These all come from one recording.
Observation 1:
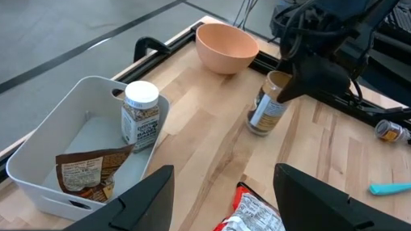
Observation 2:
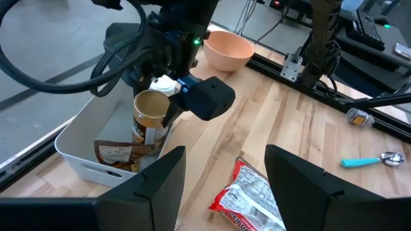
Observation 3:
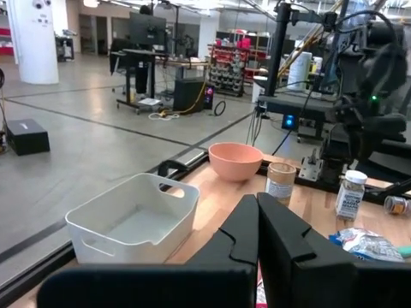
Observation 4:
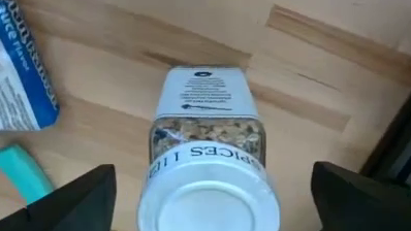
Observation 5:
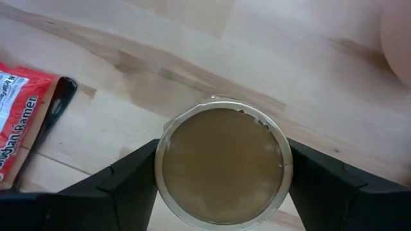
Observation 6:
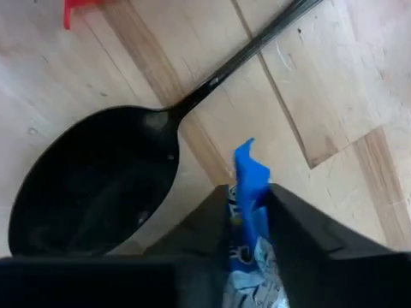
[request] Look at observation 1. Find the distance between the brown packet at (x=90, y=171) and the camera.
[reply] 278 mm.
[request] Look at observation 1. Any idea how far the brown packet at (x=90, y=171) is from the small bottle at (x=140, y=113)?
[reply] 107 mm.
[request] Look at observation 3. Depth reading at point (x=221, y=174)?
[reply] 729 mm.
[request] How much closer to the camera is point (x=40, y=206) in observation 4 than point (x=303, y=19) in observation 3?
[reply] 1077 mm.
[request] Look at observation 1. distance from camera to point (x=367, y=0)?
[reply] 294 mm.
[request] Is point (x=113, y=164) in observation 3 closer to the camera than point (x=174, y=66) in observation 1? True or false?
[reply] False.
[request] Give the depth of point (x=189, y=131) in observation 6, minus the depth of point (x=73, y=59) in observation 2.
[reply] -1698 mm.
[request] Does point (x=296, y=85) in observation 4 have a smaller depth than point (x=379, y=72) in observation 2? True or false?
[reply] True.
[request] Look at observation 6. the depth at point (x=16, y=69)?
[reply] 101 mm.
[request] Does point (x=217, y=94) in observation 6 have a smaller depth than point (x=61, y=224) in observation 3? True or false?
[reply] True.
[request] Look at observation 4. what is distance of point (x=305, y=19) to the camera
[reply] 183 mm.
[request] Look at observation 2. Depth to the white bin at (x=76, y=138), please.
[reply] 317 mm.
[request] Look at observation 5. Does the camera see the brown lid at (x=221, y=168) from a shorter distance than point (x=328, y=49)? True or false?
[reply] True.
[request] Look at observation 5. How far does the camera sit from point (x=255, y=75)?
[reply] 197 mm.
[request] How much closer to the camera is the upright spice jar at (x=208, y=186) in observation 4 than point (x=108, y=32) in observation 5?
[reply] 108 mm.
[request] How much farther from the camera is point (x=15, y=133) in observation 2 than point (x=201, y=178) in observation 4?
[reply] 1152 mm.
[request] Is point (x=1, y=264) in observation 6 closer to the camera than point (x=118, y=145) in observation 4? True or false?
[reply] True.
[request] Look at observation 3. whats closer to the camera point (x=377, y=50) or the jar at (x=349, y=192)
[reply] Point (x=377, y=50).
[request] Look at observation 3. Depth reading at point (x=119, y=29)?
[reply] 5761 mm.
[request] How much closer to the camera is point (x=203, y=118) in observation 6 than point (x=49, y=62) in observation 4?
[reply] 74 mm.
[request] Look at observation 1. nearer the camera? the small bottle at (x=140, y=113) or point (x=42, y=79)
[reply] The small bottle at (x=140, y=113).
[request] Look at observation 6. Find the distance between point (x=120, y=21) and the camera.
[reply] 101 mm.
